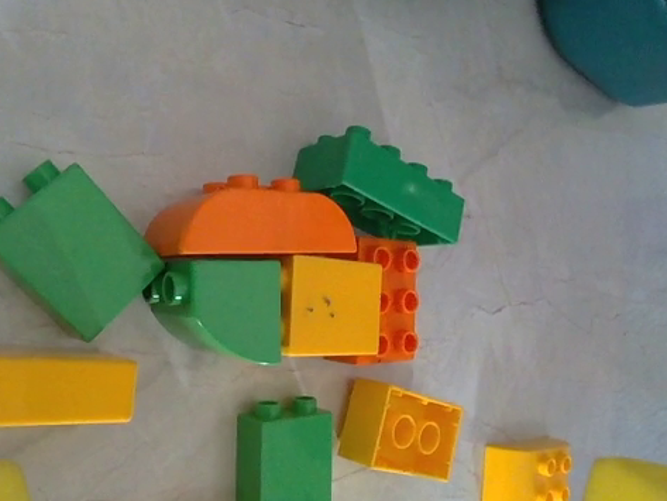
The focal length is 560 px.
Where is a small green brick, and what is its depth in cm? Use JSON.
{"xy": [284, 465], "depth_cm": 18.9}
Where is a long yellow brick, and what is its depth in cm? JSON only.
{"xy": [34, 387], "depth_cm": 12.7}
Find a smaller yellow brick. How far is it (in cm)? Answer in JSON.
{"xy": [525, 477], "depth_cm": 27.6}
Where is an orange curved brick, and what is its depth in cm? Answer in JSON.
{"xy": [253, 222], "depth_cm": 16.2}
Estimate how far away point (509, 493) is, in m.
0.277
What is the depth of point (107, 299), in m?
0.152
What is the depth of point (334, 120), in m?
0.222
